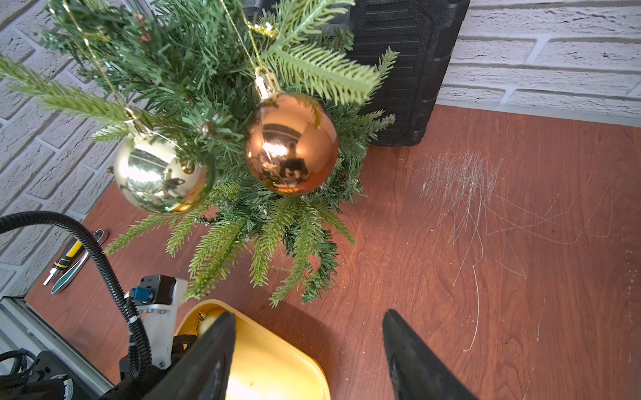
### What's the lateral misalignment of the gold ball seen at (292, 139) relative to the jaws? Tell me briefly.
From here, 0.009 meters to the left.

### I need the approach-axis distance from the fingertips to the gold ball seen at (292, 139). Tell me briefly.
0.039 meters along the approach axis.

### vertical offset of the gold ball seen at (292, 139) from the tool axis in the gripper's frame? Tell me briefly.
I'd say 0.064 meters up.

